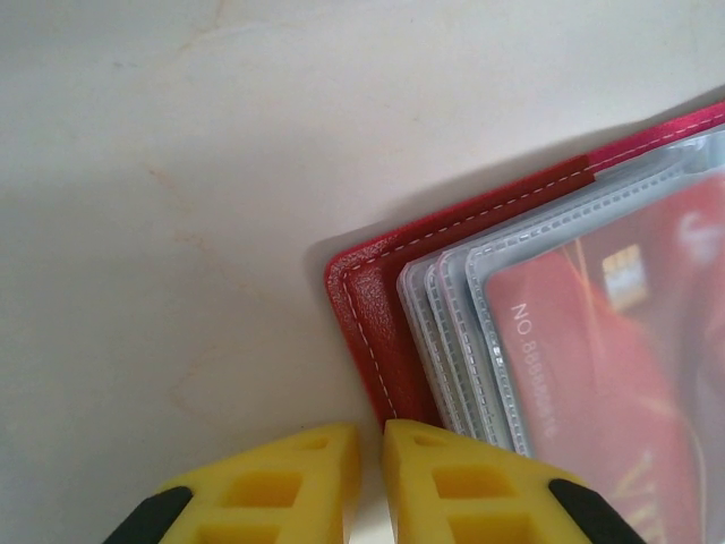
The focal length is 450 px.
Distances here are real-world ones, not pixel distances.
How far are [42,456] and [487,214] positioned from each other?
0.09 meters

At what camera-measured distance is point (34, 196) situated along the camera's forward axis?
67 mm

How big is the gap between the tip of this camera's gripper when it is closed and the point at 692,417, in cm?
7.0

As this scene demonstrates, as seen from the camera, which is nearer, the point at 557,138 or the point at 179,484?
the point at 179,484

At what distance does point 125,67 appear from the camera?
0.07 metres

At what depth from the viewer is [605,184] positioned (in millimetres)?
85

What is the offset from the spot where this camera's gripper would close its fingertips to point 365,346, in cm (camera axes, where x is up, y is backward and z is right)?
(2.1, 1.0, -0.1)

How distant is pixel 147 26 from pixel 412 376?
73 mm

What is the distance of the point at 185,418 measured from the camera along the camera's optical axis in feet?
0.26

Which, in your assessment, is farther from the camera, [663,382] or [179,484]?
[663,382]

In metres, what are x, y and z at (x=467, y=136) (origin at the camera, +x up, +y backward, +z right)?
(0.025, -0.081, 0.019)

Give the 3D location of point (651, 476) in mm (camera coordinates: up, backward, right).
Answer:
(-43, -93, 61)

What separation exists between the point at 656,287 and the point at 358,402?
0.203 feet

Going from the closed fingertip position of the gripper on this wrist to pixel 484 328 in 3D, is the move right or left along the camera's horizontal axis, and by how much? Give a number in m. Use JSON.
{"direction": "right", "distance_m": 0.019}

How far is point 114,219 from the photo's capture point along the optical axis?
7.1cm

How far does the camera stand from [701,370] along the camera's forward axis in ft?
0.31

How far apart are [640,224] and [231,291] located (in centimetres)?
7.5

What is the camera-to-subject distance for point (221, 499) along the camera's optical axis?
2.40 inches

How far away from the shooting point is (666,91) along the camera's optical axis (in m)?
0.09

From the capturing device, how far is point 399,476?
69mm

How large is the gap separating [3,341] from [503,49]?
9.8cm

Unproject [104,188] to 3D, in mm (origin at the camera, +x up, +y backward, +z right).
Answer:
(13, -69, -41)

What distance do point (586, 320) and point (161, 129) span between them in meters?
0.08
